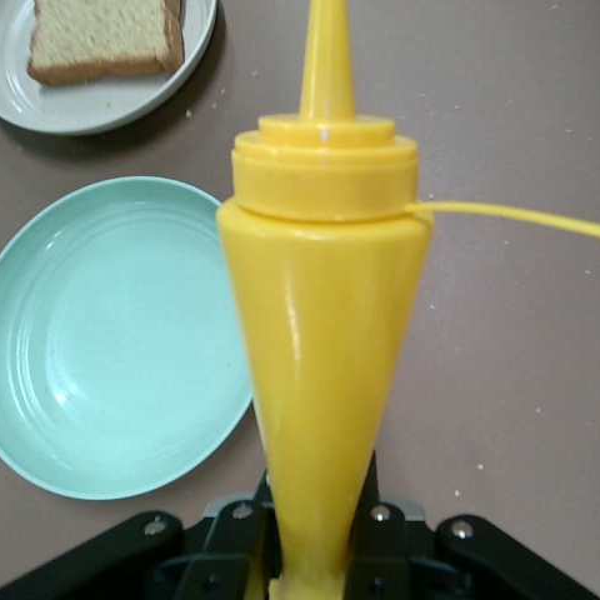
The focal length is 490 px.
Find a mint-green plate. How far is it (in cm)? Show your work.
Location: (109, 378)
Opposite edges: (74, 192), (128, 495)
Size in pixels = √((128 - 74)² + (495 - 192)²) = 308 px
Real size ≈ 19.7 cm
Depth = focal length × real size / size in pixels = 490 × 19.7 / 308 = 31.3 cm
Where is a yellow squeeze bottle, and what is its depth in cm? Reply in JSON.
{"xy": [325, 246], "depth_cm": 8.5}
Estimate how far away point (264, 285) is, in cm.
9.1
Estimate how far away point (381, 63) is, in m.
0.344
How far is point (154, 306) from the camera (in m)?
0.316
